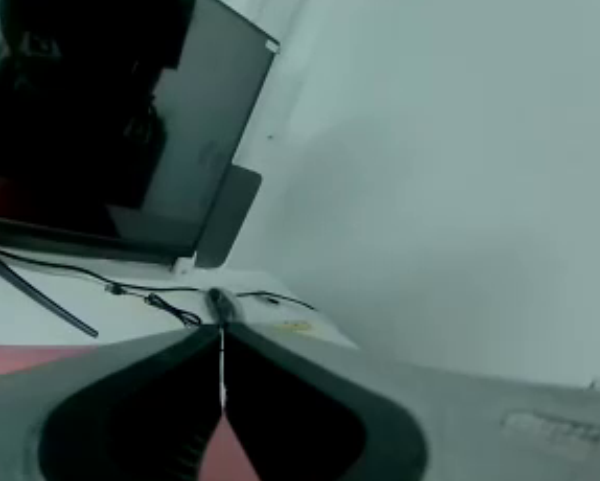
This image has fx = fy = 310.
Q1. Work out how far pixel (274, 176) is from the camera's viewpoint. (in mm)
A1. 869 mm

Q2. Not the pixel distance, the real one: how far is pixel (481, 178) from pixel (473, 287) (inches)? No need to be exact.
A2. 9 in

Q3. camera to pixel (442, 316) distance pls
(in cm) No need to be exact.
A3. 72 cm

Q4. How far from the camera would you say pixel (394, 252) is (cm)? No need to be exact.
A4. 78 cm

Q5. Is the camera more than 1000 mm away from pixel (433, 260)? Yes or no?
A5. No

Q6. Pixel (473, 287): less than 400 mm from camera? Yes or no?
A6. No

